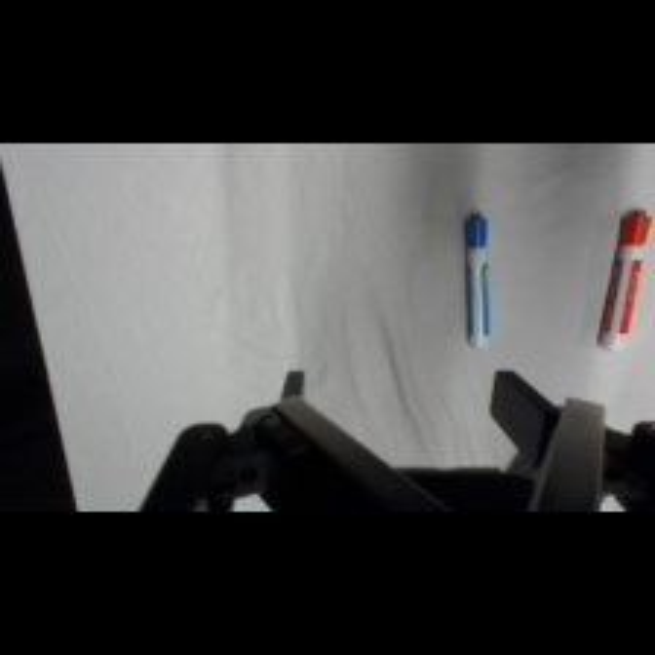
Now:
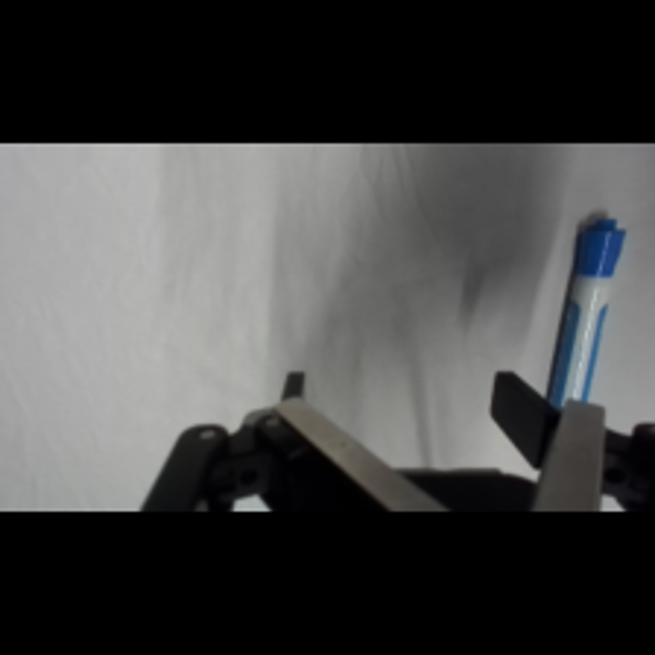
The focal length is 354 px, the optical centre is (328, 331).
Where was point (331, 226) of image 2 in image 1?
[316, 236]
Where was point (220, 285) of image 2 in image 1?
[250, 281]
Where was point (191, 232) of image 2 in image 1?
[230, 250]
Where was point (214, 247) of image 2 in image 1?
[245, 258]
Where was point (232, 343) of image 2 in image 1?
[261, 318]
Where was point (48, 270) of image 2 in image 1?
[139, 286]
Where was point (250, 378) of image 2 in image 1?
[274, 341]
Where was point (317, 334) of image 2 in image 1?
[314, 305]
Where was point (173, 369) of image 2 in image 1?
[223, 342]
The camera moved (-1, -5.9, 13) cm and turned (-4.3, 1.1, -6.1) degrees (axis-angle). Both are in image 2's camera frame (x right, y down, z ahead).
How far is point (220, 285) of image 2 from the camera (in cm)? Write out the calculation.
Same point in image 1: (250, 281)
Lens distortion: small
With the camera's turn undone = (250, 281) rotated by (4.3, -1.1, 6.1) degrees = (249, 245)
Shift in y = 245 − 285 = -40 px
Pixels from centre = 245 − 331 = -86 px
Depth = (focal length × move down − pixels from centre × move ahead) / shift = (354 × (-5.9) − (-86) × 13) / (-40) = (-2088.6 − (-1118)) / (-40) = -970.6 / (-40) = 24.3 cm
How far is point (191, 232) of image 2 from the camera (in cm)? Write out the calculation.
Same point in image 1: (230, 250)
Lens distortion: small
With the camera's turn undone = (230, 250) rotated by (4.3, -1.1, 6.1) degrees = (231, 210)
Shift in x = 231 − 191 = 40 px
Pixels from centre = 231 − 328 = -97 px
Depth = (focal length × move right − pixels from centre × move ahead) / shift = (354 × (-1) − (-97) × 13) / 40 = (-354 − (-1261)) / 40 = 907 / 40 = 22.7 cm
